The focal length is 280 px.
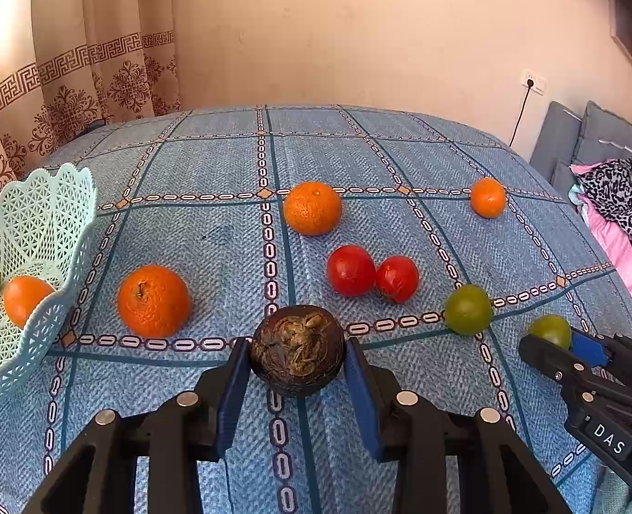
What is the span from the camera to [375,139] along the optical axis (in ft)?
1.10

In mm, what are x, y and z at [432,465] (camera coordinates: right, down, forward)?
(28, 47, 49)

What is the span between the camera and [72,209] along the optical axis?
0.515 ft

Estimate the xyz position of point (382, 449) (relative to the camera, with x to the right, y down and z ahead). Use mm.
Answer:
(19, 50, 60)

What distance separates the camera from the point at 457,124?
17.50 inches

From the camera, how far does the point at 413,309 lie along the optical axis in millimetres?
163

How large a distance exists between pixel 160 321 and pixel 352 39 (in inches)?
42.78

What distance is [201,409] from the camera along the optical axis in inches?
2.71

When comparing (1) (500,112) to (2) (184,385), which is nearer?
(2) (184,385)

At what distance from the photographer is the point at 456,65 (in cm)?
86.4

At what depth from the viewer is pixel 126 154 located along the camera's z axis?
26.1cm

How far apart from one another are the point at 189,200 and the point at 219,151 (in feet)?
0.29

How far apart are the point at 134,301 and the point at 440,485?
0.14 metres

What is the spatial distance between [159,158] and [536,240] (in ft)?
1.29

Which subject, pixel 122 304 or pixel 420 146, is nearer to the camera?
pixel 122 304

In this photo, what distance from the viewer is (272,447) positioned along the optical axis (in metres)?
0.10

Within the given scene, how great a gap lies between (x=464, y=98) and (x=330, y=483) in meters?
1.34

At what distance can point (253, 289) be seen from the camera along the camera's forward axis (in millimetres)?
163

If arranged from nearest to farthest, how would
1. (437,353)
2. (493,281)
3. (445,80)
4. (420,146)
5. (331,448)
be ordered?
(331,448), (437,353), (493,281), (420,146), (445,80)

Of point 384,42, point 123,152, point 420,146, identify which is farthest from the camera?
point 384,42

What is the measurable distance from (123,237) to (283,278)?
12.6 cm

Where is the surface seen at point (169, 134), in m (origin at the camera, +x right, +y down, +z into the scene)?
(-0.184, -0.161, 0.305)

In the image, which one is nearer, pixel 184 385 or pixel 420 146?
pixel 184 385
